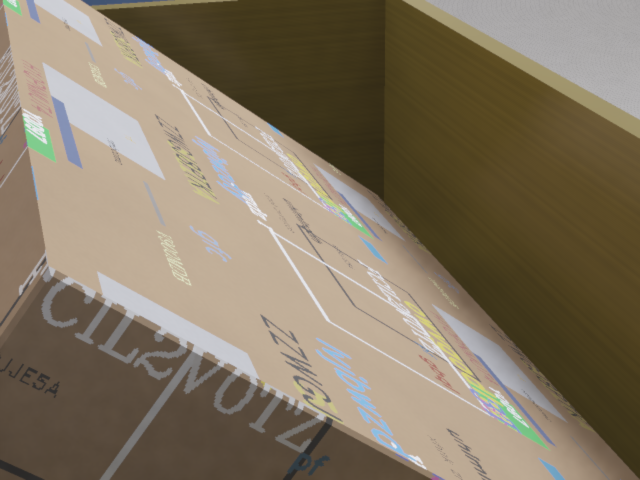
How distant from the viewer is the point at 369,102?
1.851 ft

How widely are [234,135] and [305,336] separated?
185mm

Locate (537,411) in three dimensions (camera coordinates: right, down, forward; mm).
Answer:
(57, 45, 313)

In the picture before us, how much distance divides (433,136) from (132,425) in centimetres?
34.2

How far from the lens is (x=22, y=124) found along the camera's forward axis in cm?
23.3

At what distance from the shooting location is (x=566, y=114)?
0.385 m

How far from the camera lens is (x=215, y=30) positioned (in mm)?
532

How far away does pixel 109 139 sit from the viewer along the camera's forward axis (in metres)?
0.270

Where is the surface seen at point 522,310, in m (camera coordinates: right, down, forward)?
(0.074, 0.026, 0.437)

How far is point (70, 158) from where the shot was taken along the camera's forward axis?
0.760 feet

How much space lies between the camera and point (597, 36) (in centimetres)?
434.6

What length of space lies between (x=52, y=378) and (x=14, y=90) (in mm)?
102

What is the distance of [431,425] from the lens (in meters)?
0.229

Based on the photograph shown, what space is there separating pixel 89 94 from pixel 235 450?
0.140 m

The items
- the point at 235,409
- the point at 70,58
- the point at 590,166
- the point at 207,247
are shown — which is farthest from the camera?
the point at 590,166

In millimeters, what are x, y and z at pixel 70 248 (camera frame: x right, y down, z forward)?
(-38, 1, 183)

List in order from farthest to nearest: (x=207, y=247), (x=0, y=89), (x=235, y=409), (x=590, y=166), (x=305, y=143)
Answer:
(x=305, y=143) → (x=590, y=166) → (x=0, y=89) → (x=207, y=247) → (x=235, y=409)

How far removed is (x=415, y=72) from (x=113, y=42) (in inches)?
6.10

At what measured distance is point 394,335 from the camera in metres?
0.281

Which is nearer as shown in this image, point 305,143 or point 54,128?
point 54,128

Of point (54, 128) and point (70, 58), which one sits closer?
point (54, 128)

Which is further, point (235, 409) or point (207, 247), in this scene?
point (207, 247)

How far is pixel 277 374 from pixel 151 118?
15.1 cm
